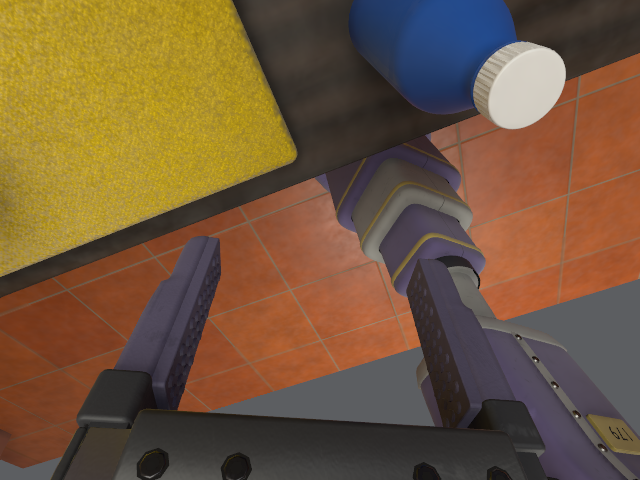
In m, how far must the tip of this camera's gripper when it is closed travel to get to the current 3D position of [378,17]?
0.227

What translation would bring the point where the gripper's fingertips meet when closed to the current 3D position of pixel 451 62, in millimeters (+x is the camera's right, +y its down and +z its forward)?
(71, -105, 64)

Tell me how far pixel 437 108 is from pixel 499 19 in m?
0.055

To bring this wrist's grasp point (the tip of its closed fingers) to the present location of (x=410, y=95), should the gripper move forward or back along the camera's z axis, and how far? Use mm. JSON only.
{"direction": "forward", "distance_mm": 105}

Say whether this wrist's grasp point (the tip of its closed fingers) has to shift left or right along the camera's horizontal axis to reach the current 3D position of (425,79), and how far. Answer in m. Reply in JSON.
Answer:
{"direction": "right", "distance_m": 0.063}

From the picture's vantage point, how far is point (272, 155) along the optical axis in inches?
16.48

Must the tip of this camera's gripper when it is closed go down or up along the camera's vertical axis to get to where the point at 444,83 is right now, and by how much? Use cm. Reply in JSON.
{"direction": "up", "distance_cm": 9.7}

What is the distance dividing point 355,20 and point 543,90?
0.225 meters

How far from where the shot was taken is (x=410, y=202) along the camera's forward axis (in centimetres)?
74.1

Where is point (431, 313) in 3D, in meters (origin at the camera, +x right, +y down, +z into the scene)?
(0.034, 0.023, 0.111)

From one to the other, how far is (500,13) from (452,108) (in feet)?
0.172

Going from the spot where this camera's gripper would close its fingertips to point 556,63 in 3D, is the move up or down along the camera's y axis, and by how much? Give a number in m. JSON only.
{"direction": "up", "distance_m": 0.087}

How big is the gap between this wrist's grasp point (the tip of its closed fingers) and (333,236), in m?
1.481

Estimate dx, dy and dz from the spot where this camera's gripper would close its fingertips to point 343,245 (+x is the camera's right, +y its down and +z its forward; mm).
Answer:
(108, 16, 1518)

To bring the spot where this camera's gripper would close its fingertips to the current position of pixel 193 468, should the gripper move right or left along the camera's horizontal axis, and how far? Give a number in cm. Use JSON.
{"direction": "left", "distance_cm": 1.9}

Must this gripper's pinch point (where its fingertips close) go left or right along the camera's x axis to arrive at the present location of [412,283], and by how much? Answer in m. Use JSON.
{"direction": "right", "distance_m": 0.034}

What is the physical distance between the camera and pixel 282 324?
1934 millimetres

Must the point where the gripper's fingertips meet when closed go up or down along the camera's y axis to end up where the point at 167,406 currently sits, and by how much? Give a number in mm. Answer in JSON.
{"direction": "down", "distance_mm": 29}

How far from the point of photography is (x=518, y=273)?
1.898 metres

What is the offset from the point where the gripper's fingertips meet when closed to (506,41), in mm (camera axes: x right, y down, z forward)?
(95, -109, 51)
